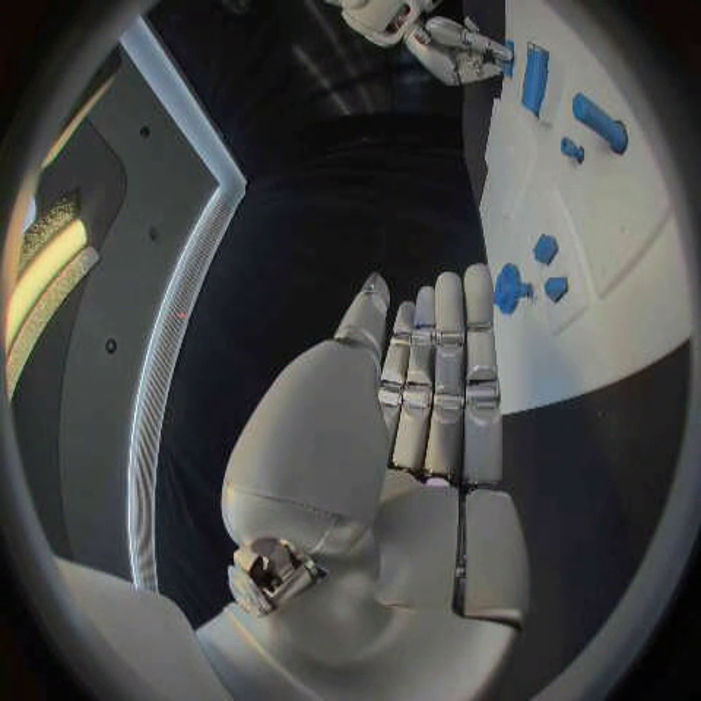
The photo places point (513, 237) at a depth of 0.198m.
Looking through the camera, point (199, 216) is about 1.021m away.
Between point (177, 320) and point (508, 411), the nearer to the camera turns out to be point (508, 411).
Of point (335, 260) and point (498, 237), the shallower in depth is point (498, 237).
